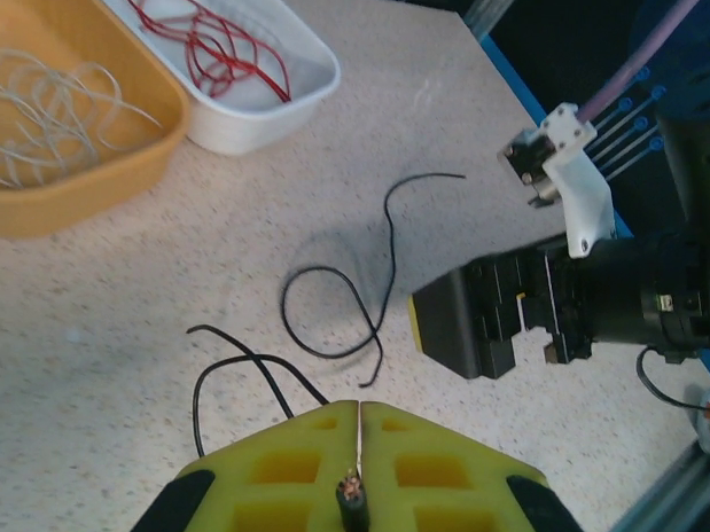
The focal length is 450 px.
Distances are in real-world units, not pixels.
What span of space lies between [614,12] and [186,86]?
2.042 ft

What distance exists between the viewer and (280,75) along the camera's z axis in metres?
0.462

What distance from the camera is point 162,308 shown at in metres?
0.306

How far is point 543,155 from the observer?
0.229 metres

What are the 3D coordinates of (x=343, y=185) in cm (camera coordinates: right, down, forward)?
(-1.1, -7.9, 43.9)

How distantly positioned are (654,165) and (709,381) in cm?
29.4

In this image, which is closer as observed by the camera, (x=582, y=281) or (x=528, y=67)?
(x=582, y=281)

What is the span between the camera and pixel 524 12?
73.7 centimetres

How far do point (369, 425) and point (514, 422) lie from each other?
0.356 m

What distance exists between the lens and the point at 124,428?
0.262m

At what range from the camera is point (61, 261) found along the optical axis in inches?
11.46

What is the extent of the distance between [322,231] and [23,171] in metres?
0.225

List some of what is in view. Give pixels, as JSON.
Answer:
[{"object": "black cable", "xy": [197, 389]}]

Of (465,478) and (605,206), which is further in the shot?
(605,206)

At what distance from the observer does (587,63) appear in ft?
2.195

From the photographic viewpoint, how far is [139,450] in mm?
260

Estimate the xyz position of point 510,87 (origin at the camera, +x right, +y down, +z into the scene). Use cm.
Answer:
(25.9, -29.6, 73.5)

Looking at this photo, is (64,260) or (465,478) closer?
(465,478)
